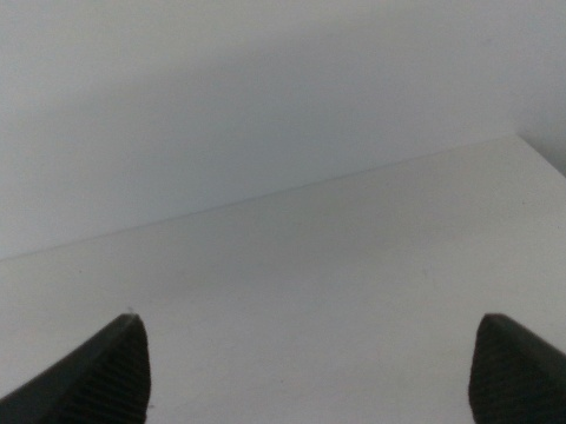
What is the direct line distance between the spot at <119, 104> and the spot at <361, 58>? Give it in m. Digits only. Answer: 0.284
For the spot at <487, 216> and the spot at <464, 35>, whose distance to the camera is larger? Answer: spot at <464, 35>
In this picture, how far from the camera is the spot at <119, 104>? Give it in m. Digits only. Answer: 0.627
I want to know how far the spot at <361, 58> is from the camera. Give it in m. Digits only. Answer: 0.598
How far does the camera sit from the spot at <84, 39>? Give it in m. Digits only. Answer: 0.590
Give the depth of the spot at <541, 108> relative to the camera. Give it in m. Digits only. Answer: 0.626
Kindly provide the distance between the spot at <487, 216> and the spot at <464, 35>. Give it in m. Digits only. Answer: 0.214
